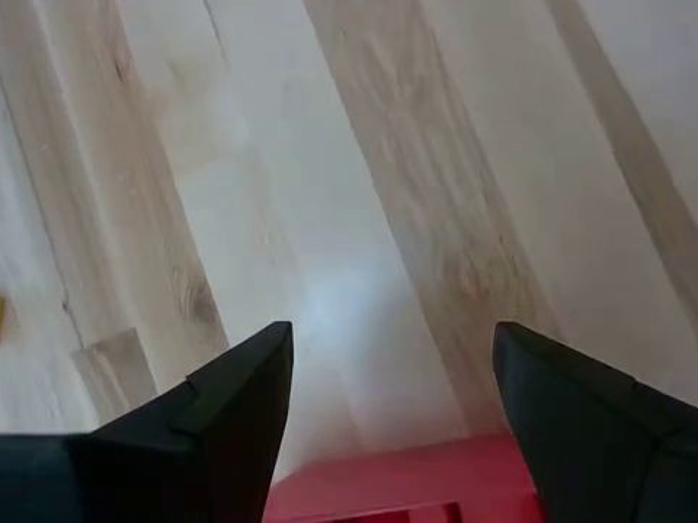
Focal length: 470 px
camera-to-point (185, 58) distance ... 22.2 cm
depth diff point (423, 465) - point (247, 488) ... 9.0 cm
point (662, 231) depth (from camera) ... 17.3 cm
point (245, 186) depth ... 21.3 cm
range to point (388, 151) ... 19.8 cm
point (300, 420) depth estimate ... 20.4 cm
